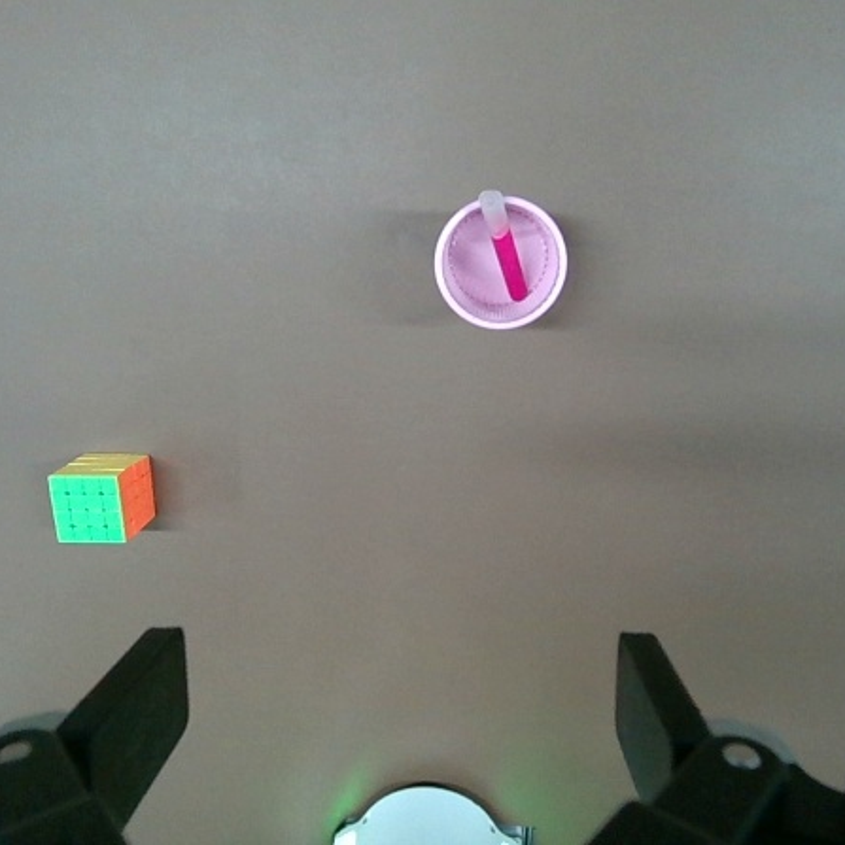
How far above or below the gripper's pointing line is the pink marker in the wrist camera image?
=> 6.2 inches up.
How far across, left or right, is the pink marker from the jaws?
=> 1.6 inches right.
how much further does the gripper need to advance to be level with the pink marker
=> 13.2 inches.
